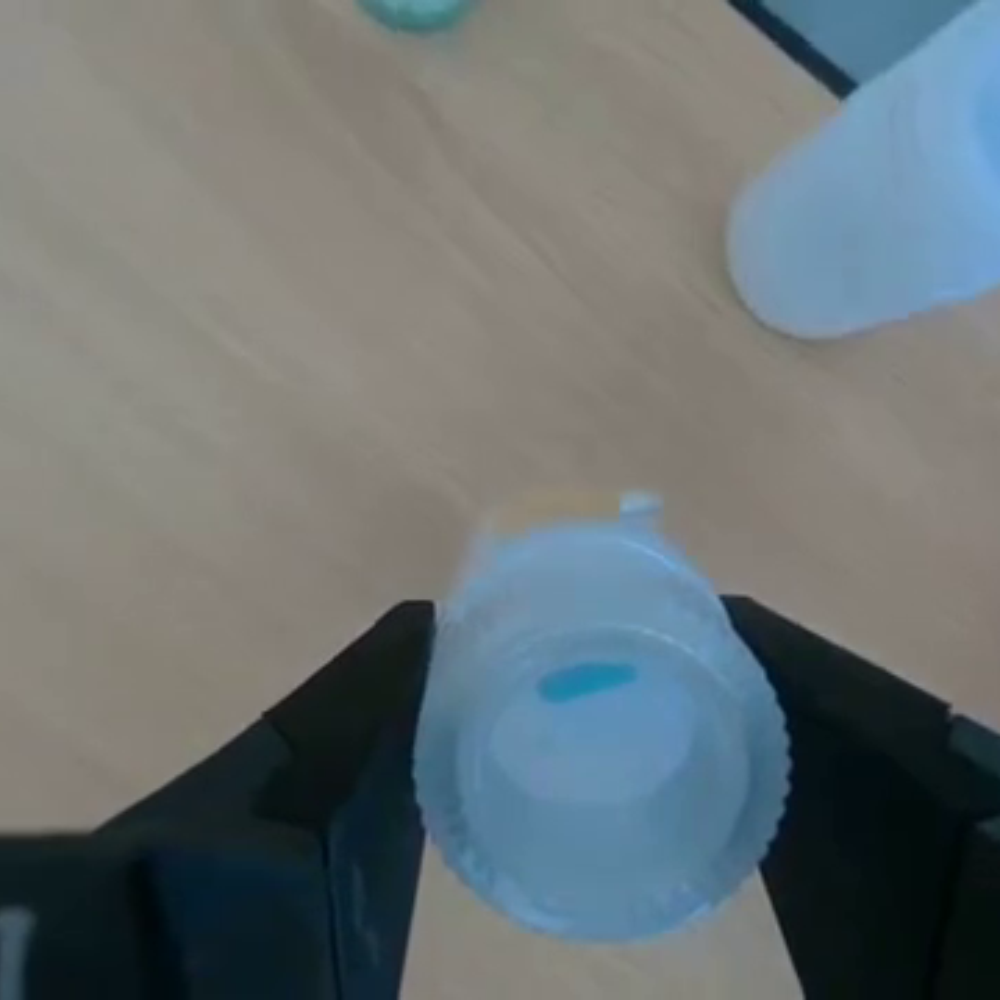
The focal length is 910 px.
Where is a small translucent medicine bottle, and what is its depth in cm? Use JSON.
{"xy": [601, 751], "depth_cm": 7.9}
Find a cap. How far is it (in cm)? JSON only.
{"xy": [429, 729], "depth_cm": 7.9}
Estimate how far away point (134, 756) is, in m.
0.152
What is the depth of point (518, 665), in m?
0.076
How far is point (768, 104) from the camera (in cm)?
15.9
